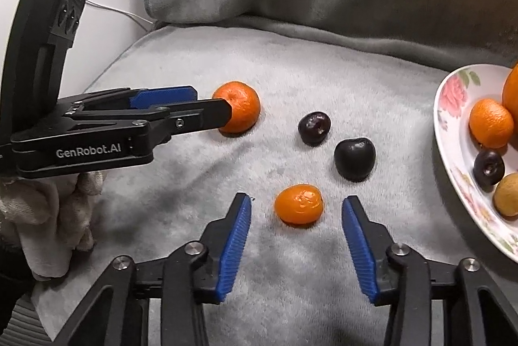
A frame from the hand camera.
1. Which way in the image should the small mandarin at 490,122 be dragged so it ends up nearer the small kumquat at 299,204, right or left?
left
2. Which way should I push the small kumquat at 299,204 to get it closer to the small mandarin at 490,122: left or right, from the camera's view?
right
3. If this photo were printed on thin paper and viewed from the front, which side would the dark cherry at 489,167 be on, left or right?
right
4. Should the camera swing left or right to bring the dark cherry at 489,167 toward the centre of the view?
right
5. Using screen coordinates where y increases downward, is the dy needed to move a cursor from the small mandarin at 490,122 to the small kumquat at 299,204 negative or positive?
positive
